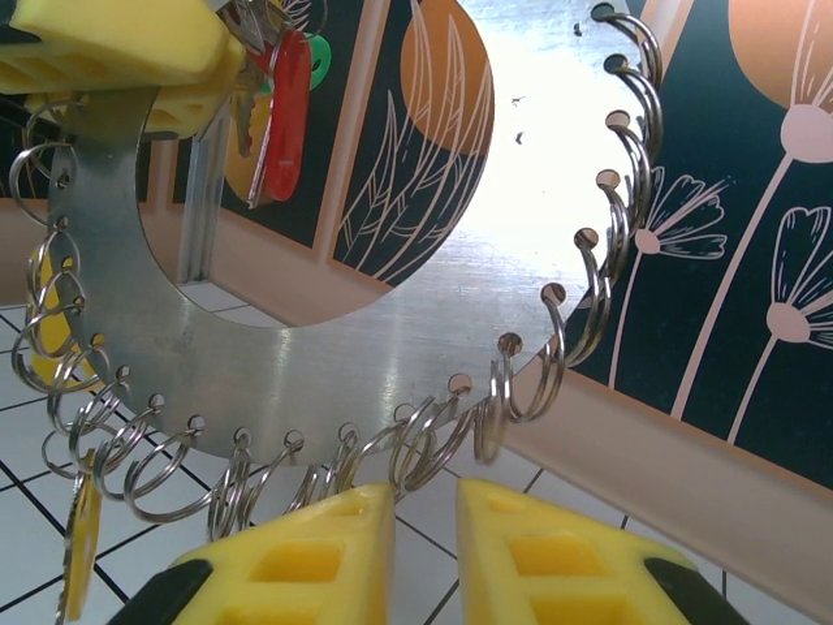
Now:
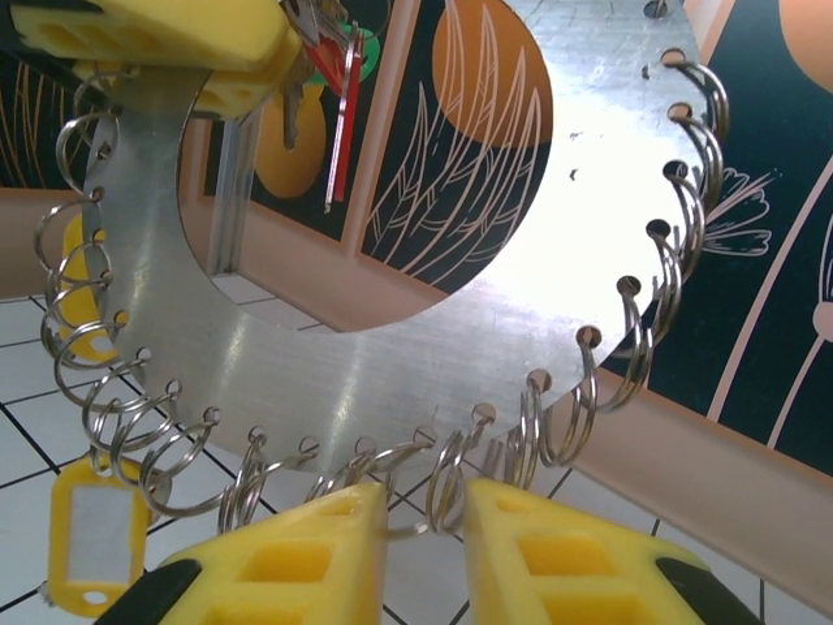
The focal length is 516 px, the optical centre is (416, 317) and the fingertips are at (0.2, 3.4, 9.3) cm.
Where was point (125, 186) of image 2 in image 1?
[88, 212]
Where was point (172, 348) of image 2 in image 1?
[150, 362]
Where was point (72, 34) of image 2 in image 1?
[17, 69]
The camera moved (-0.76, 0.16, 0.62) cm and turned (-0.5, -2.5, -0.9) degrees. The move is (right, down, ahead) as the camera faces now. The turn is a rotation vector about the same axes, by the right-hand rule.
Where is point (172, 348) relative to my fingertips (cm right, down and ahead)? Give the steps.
In image 1: (150, 362)
Lens distortion: small
Without the rotation = (150, 362) rotated by (0.5, 2.5, 0.9) degrees = (177, 353)
Disparity in x = 177 - 172 = 5 px, too small to triangulate
Estimated depth ≈ 12.7 cm
Right of the camera = (x - centre x) × depth / focal length = (172 - 416) × 12.7 / 516 = -6.0 cm
Down from the camera = (y - centre y) × depth / focal length = (348 - 317) × 12.7 / 516 = 0.8 cm
Offset = (right, down, depth) - fingertips = (-6.0, 0.8, 12.7) - (0.2, 3.4, 9.3) = (-6.2, -2.6, 3.4) cm
If I closed now, would that point be between the fingertips? no
